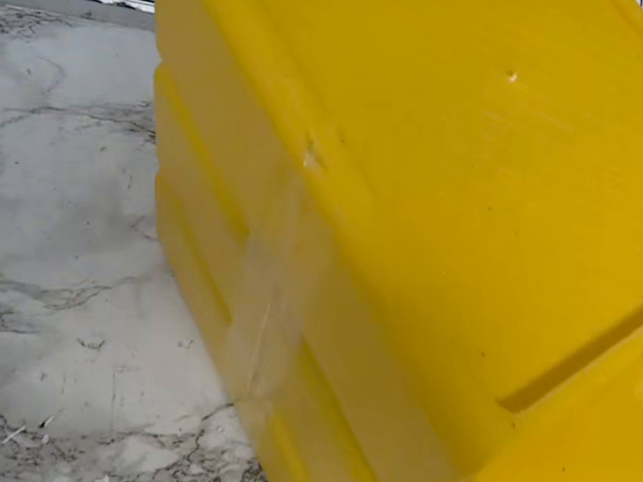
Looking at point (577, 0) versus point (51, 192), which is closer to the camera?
point (577, 0)

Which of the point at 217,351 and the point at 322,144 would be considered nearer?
the point at 322,144

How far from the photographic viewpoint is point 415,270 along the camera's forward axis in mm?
177

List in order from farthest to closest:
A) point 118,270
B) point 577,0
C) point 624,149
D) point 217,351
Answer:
point 118,270 > point 217,351 > point 577,0 > point 624,149

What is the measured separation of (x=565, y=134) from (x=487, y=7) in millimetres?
59

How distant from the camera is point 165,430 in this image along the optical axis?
36.1 centimetres

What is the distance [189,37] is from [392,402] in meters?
0.141

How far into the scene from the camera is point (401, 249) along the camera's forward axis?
0.179 meters

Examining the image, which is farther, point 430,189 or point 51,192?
point 51,192

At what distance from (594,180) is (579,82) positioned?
44 millimetres

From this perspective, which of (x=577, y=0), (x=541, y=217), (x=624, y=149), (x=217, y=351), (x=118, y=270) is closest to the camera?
(x=541, y=217)

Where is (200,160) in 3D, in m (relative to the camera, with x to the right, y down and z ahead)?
(-0.047, -0.031, 0.274)

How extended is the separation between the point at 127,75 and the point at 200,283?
0.193 meters

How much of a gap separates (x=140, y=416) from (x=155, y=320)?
0.053 metres

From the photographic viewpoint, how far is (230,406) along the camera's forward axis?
374 mm

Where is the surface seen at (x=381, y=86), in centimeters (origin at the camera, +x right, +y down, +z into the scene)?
(2.1, -4.8, 20.7)

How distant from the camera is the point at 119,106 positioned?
1.500ft

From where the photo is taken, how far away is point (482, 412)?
0.523 ft

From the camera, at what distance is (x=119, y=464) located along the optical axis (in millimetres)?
350

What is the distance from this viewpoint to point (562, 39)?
239 mm

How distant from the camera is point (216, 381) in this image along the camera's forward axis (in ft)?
1.244

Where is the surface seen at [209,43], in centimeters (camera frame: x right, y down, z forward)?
(-3.5, -6.1, 21.8)

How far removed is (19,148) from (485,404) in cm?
36.0
